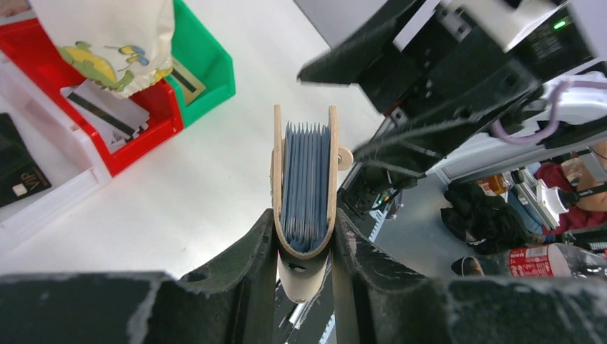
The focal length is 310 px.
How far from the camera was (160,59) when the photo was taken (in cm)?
31.9

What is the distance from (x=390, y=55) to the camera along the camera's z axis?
0.266 metres

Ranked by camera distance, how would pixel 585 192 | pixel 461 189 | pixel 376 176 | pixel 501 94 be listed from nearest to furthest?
1. pixel 501 94
2. pixel 376 176
3. pixel 461 189
4. pixel 585 192

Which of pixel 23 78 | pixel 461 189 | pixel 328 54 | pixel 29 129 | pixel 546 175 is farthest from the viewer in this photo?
pixel 546 175

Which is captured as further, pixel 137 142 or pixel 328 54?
pixel 137 142

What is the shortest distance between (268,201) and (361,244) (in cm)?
44.5

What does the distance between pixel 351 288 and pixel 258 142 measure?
1.668 ft

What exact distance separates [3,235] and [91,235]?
8.0 centimetres

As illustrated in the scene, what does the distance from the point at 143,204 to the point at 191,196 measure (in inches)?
2.56

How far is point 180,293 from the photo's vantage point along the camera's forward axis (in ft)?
0.128

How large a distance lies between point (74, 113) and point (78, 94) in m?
0.091

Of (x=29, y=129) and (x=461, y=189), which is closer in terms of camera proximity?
(x=29, y=129)

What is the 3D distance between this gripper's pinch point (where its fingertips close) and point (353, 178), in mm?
534

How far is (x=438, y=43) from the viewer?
0.812 feet

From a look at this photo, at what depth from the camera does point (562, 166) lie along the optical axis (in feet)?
4.921

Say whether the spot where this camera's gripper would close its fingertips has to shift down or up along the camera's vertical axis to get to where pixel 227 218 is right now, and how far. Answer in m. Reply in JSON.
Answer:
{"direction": "down", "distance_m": 0.052}

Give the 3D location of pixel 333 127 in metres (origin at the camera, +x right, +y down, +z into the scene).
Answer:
(0.011, -0.020, 0.135)

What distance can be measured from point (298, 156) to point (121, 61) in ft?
0.807

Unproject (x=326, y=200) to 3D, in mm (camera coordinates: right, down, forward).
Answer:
(7, 11, 127)

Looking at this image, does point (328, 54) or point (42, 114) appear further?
point (42, 114)

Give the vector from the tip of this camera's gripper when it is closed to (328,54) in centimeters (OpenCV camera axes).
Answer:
(1.7, -10.8, 8.5)

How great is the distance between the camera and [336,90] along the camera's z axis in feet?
2.480

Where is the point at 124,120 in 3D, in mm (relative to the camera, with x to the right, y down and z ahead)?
(-255, -72, 425)

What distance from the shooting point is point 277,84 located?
0.639m

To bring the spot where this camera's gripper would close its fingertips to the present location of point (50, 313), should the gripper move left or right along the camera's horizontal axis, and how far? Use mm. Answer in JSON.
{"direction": "left", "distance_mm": 25}

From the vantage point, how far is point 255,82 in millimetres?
603

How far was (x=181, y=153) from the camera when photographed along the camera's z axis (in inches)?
18.38
